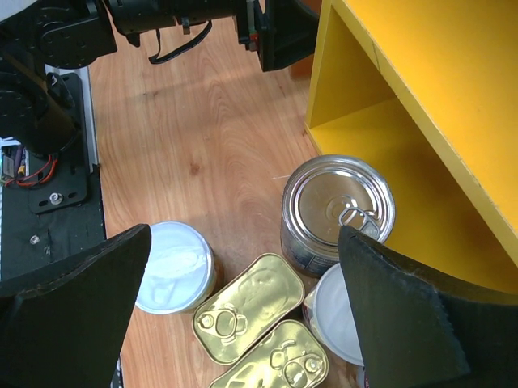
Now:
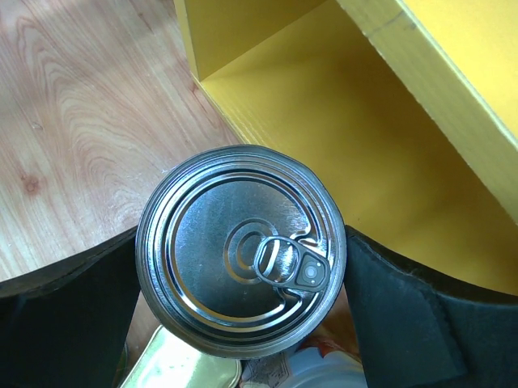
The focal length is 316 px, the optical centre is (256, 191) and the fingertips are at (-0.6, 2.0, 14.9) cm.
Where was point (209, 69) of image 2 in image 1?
[317, 122]
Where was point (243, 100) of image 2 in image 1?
[334, 144]
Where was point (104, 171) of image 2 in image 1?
[238, 170]
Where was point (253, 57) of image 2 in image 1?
[345, 120]
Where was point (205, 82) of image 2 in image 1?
[313, 129]
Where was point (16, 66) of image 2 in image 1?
[204, 105]
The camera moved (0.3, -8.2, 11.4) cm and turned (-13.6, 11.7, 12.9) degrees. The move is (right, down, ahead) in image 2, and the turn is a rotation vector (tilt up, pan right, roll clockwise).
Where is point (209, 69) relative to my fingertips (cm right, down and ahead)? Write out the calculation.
In image 1: (317, 122)
Lens distortion: small
Without the rotation = (317, 122) rotated by (13.6, -11.7, -12.9) degrees = (227, 34)
Shift in y = 34 - 69 = -35 px
Pixels from centre = 34 - 191 = -157 px
Depth = (focal length × move down - pixels from centre × move ahead) / shift = (316 × (-8.2) - (-157) × 11.4) / (-35) = (-2591.2 - (-1789.8)) / (-35) = -801.4 / (-35) = 22.9 cm
Right of the camera = (x - centre x) × depth / focal length = (209 - 256) × 22.9 / 316 = -3.4 cm
Down from the camera = (y - centre y) × depth / focal length = (69 - 191) × 22.9 / 316 = -8.8 cm
Offset = (right, down, depth) - fingertips = (-3.4, -8.8, 22.9) - (-0.6, 2.0, 14.9) = (-2.8, -10.8, 8.0) cm
Between the fingers? no
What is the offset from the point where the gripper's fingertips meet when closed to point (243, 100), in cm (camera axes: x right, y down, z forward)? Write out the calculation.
In image 1: (334, 144)
Lens distortion: small
Without the rotation = (334, 144) rotated by (13.6, -11.7, -12.9) degrees = (250, 56)
Shift in y = 56 - 100 = -44 px
Pixels from centre = 56 - 191 = -135 px
Depth = (focal length × move down - pixels from centre × move ahead) / shift = (316 × (-8.2) - (-135) × 11.4) / (-44) = (-2591.2 - (-1539)) / (-44) = -1052.2 / (-44) = 23.9 cm
Right of the camera = (x - centre x) × depth / focal length = (243 - 256) × 23.9 / 316 = -1.0 cm
Down from the camera = (y - centre y) × depth / focal length = (100 - 191) × 23.9 / 316 = -6.9 cm
Offset = (right, down, depth) - fingertips = (-1.0, -6.9, 23.9) - (-0.6, 2.0, 14.9) = (-0.4, -8.9, 9.0) cm
Between the fingers? no
